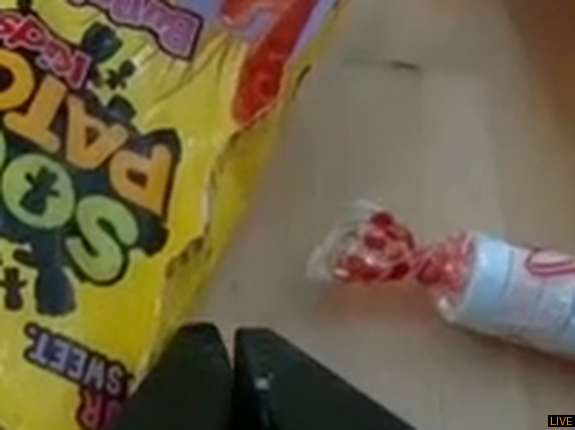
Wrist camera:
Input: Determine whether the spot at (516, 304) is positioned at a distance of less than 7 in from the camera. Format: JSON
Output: {"value": true}
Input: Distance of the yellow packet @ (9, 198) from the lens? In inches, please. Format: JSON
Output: {"value_in": 3.9}
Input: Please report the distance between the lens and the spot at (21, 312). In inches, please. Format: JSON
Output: {"value_in": 3.7}
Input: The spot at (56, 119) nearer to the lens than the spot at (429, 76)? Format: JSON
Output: {"value": true}
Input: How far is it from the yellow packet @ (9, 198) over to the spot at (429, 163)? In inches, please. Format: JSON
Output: {"value_in": 2.5}
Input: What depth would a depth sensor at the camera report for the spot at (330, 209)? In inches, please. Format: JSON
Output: {"value_in": 5.0}
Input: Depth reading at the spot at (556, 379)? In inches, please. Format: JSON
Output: {"value_in": 4.8}
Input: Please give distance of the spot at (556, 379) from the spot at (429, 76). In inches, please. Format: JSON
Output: {"value_in": 1.9}
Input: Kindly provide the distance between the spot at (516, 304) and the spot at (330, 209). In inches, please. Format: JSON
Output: {"value_in": 1.1}
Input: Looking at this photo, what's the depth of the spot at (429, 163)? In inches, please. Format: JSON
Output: {"value_in": 5.4}
